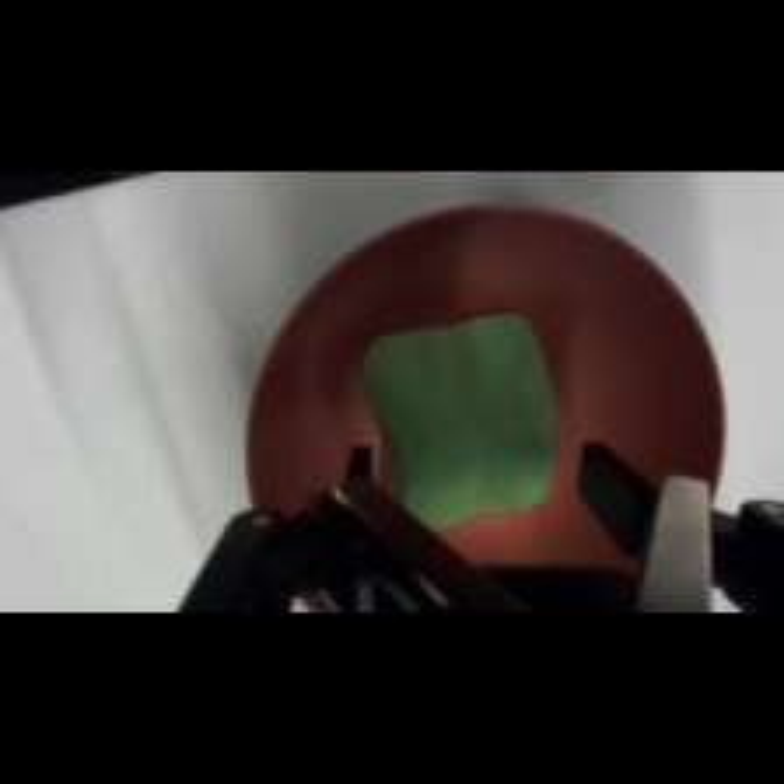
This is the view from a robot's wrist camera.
Q1. Determine whether the green triangle @ (x=463, y=421) is wider than 0.03 m. (yes/no)
A1. yes

Q2. What distance separates the pink bowl @ (x=299, y=376) from the green triangle @ (x=463, y=421)?
A2. about 0.072 m

Q3. please estimate depth for the pink bowl @ (x=299, y=376)
A3. about 0.163 m

